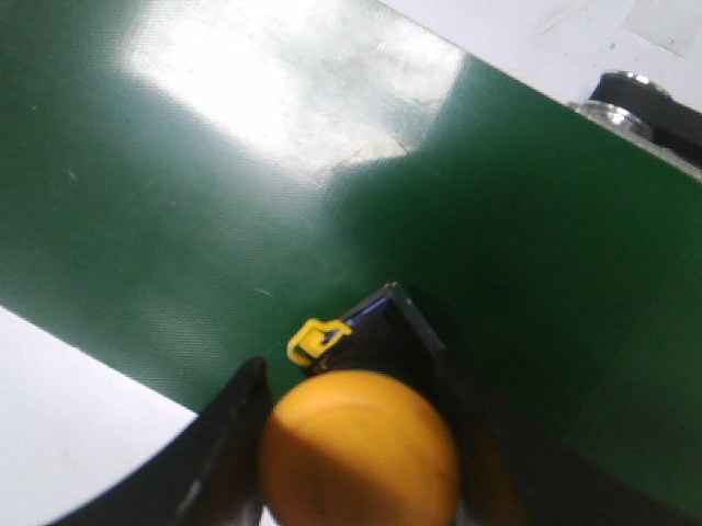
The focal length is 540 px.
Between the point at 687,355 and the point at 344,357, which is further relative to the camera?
the point at 687,355

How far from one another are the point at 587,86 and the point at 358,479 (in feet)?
0.68

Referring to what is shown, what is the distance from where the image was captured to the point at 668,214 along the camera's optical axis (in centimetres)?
16.9

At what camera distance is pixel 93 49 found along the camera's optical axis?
17.6 cm

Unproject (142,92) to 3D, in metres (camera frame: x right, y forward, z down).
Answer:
(-0.067, 0.177, -0.051)

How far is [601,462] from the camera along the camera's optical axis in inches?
7.11

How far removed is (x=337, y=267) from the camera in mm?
179

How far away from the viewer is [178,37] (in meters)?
0.17

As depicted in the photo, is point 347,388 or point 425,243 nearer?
point 347,388

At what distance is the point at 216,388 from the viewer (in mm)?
187

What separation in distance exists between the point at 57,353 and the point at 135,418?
49 mm

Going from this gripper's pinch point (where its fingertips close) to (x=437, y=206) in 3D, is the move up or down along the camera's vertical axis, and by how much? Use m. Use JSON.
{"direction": "up", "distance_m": 0.046}

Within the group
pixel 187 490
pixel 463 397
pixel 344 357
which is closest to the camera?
pixel 187 490

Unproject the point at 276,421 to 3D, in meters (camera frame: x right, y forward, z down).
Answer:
(-0.012, 0.095, 0.030)

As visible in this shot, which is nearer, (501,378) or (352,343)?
(352,343)

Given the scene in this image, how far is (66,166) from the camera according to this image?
0.595ft

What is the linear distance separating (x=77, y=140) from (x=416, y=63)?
0.11 m

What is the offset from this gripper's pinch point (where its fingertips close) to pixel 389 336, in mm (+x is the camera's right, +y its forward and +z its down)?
(8, 21, -10)

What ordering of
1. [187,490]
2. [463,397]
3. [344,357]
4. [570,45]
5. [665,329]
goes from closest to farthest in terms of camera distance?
1. [187,490]
2. [463,397]
3. [344,357]
4. [665,329]
5. [570,45]

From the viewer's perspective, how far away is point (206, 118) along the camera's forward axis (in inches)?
6.95

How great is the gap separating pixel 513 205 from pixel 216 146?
3.86 inches

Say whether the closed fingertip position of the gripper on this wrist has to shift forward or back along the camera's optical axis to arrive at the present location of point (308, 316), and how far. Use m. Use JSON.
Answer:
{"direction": "forward", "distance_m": 0.065}

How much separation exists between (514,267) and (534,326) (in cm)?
2.0

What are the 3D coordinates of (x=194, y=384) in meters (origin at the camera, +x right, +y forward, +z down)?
(-0.053, 0.187, 0.046)

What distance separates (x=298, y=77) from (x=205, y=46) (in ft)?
0.10

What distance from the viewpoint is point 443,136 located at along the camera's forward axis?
171 mm

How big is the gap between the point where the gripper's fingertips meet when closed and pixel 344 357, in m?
0.02
